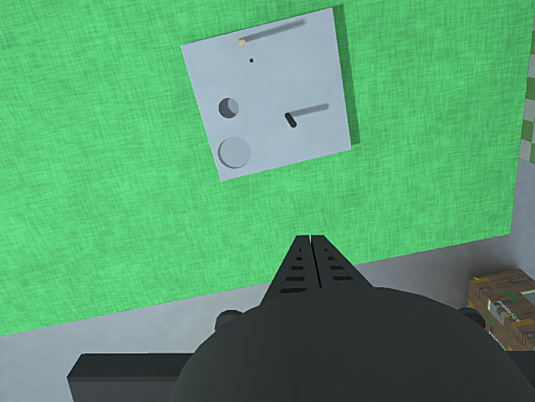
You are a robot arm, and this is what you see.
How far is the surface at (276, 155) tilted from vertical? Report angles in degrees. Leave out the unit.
90

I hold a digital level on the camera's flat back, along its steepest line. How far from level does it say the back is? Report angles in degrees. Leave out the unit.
25

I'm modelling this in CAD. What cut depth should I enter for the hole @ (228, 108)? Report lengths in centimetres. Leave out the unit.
1.2

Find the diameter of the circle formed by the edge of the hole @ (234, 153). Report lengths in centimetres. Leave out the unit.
3.9

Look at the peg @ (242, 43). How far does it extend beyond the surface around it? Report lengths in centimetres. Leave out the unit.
6.9

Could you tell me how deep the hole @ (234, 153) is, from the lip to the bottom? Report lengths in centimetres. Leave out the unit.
0.3

